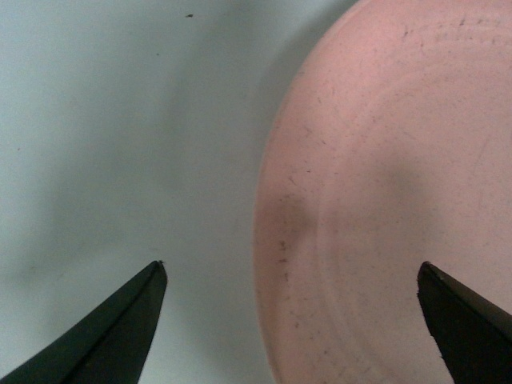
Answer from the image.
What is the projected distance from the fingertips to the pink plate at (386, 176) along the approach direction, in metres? Roughly 0.047m.
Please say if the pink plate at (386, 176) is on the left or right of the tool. Right.
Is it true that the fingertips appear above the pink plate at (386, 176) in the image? No.
